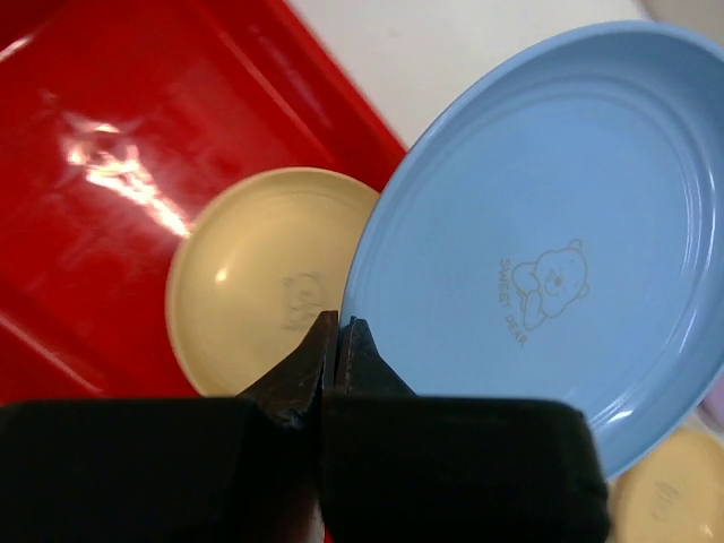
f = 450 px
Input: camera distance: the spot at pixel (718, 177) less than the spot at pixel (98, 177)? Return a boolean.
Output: True
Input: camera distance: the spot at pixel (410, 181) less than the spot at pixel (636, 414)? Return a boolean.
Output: True
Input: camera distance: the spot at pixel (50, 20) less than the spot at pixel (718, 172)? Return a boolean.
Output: False
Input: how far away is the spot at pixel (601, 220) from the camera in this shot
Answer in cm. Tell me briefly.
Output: Somewhere near 17.8 cm.
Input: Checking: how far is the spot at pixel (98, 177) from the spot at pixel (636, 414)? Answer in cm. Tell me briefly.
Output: Estimated: 35.5 cm.
